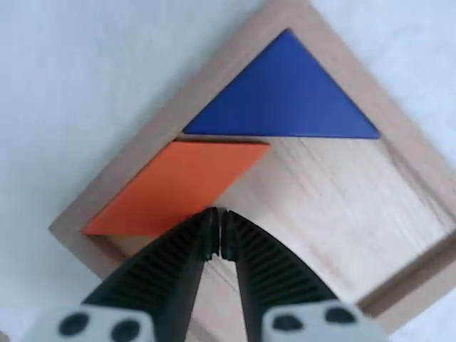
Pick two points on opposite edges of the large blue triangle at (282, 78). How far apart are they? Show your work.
Real size ≈ 3.7 cm
Edge pixels: (281, 135), (283, 31)
Size in pixels = √((283 - 281)² + (135 - 31)²) = 104 px
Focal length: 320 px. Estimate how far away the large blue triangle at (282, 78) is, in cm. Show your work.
Distance = focal length · real size / size in pixels = 320 · 3.7 / 104 = 11.4 cm
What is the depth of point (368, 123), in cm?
12.2
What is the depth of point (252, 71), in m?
0.119
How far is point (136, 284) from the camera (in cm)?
8.8
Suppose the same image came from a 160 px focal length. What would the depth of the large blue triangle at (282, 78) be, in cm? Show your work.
Distance = focal length · real size / size in pixels = 160 · 3.7 / 104 = 5.7 cm
